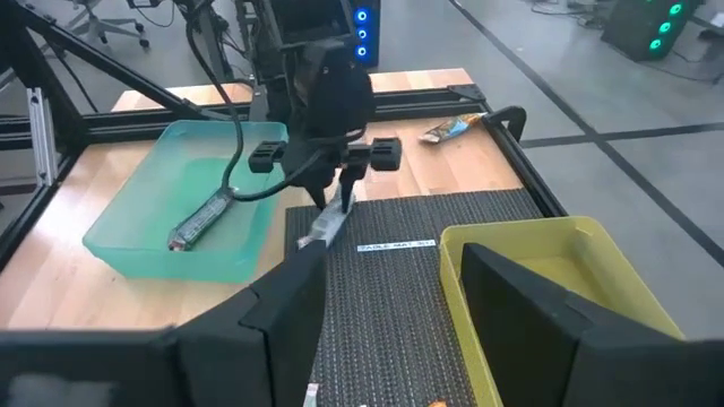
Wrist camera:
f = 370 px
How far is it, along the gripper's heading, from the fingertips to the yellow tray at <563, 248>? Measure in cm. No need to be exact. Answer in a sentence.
The along-axis distance from the fingertips to the yellow tray at <563, 248> works out to 30cm.

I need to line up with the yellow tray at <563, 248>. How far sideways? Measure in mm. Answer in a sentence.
To line the gripper up with the yellow tray at <563, 248>, it needs to move 237mm right.

